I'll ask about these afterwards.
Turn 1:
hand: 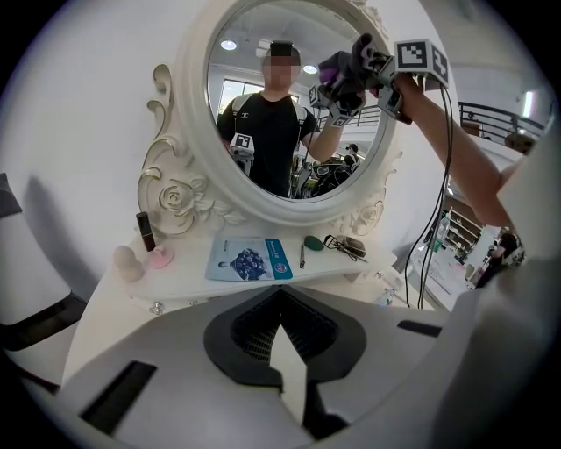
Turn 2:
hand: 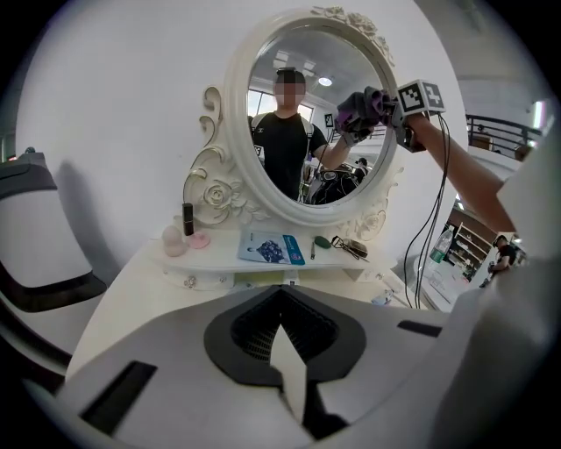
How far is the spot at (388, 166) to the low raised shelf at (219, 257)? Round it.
54 cm
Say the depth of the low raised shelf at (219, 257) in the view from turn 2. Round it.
24 cm
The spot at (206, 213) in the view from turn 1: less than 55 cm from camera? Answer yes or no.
yes
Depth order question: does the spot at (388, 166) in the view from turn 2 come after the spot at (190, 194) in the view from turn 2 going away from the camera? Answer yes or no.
yes
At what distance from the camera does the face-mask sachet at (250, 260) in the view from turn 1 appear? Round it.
24 cm
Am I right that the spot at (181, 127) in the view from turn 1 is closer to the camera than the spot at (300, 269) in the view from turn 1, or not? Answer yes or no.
yes
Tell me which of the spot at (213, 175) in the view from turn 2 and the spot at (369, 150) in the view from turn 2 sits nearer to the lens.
the spot at (213, 175) in the view from turn 2
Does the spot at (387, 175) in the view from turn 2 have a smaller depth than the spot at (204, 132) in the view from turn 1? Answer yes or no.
no
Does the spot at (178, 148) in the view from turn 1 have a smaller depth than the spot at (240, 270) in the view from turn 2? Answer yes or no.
yes
